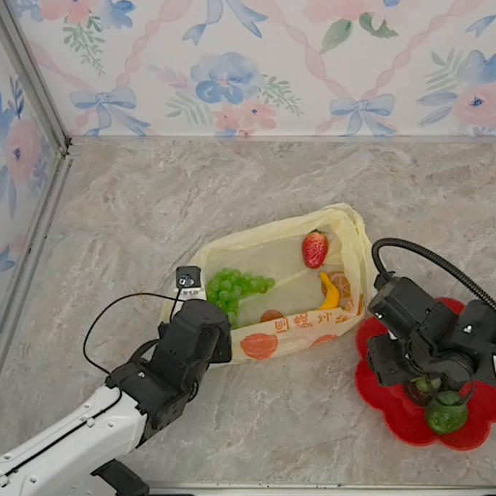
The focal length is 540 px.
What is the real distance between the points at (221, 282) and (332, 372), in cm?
24.1
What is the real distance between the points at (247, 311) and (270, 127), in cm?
46.1
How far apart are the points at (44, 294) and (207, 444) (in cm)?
41.4
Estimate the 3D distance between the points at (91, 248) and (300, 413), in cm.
50.7
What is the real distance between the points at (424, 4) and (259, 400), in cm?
76.3
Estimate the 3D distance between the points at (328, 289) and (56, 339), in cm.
48.1
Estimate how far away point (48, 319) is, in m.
0.954
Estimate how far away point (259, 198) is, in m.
1.123
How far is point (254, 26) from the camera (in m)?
1.051
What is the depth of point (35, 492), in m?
0.464
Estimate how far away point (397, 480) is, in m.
0.796
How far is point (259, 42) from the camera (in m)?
1.071
